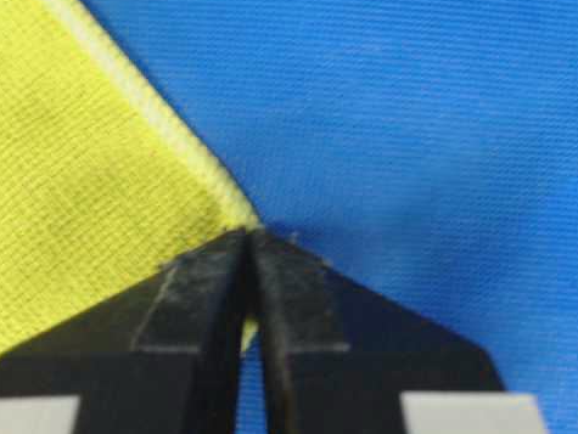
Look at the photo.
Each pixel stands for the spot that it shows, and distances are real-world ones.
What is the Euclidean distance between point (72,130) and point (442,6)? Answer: 7.7 centimetres.
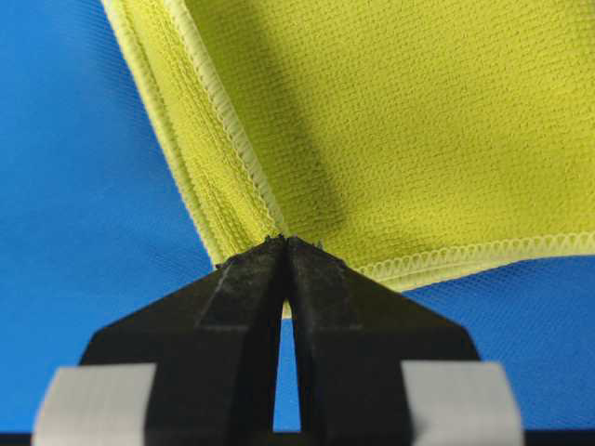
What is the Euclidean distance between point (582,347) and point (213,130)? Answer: 12.7 centimetres.
